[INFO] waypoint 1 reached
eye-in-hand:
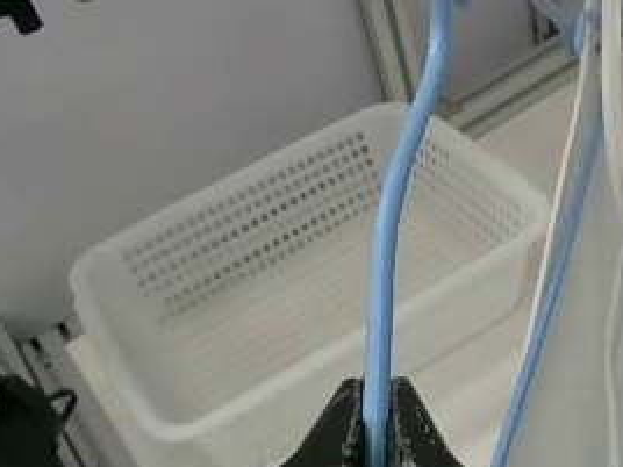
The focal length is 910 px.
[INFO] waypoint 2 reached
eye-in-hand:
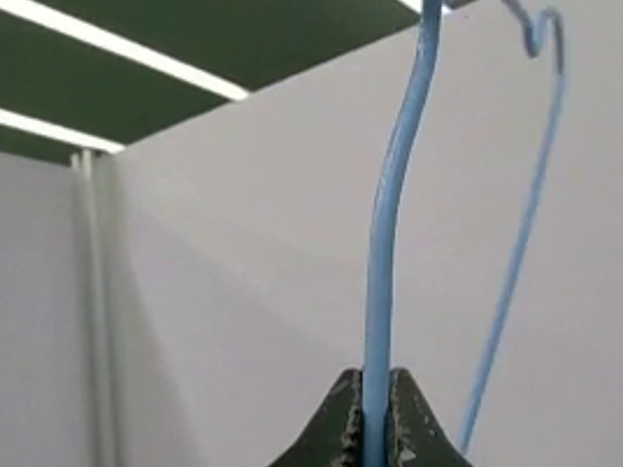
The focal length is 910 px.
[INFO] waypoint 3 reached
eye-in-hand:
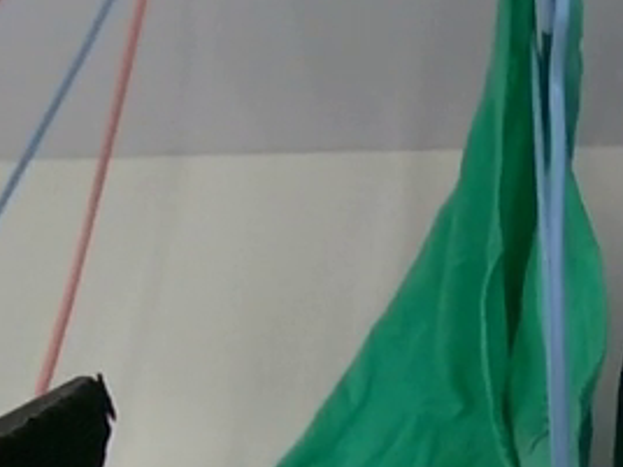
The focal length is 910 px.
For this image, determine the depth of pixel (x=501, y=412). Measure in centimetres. It's 39.8 cm away.
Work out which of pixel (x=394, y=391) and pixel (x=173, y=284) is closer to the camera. It's pixel (x=394, y=391).
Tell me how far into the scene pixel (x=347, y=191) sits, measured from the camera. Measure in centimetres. It's about 74.6 cm away.
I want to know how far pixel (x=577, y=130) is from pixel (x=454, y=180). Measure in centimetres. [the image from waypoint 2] ~10.9 cm
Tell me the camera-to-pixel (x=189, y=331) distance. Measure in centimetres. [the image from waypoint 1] About 84.8 cm.
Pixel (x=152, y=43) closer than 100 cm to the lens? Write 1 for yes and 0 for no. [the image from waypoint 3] 1
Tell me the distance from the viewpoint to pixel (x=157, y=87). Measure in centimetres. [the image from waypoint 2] It's roughly 161.0 cm from the lens.
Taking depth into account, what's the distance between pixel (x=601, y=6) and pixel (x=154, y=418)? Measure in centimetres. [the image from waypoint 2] 58.7 cm
